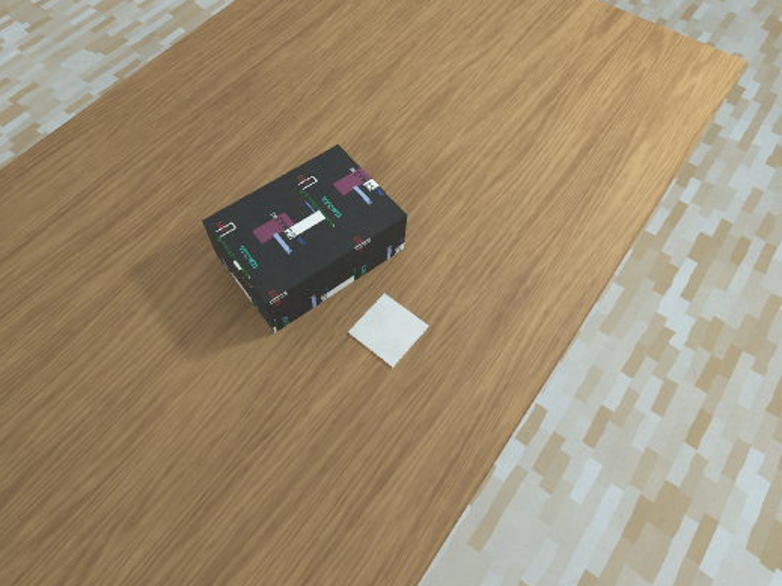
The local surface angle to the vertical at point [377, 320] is 90 deg.
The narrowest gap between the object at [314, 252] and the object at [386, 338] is 0.03 meters.
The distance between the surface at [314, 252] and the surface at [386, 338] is 0.10 meters.
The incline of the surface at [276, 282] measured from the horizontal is 0 deg.
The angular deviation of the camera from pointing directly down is 28 deg.
